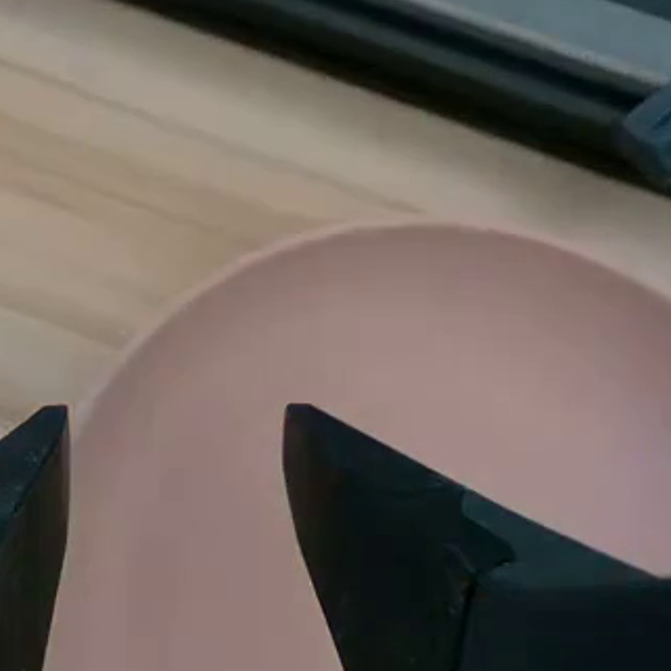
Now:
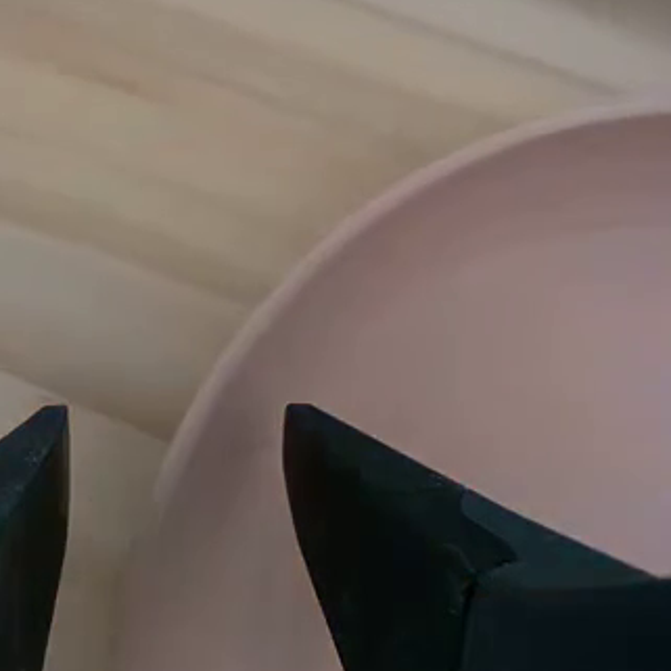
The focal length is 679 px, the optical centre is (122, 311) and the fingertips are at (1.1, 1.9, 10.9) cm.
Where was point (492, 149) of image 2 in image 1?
[313, 238]
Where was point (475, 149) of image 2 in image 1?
[296, 238]
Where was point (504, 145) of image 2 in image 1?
[324, 235]
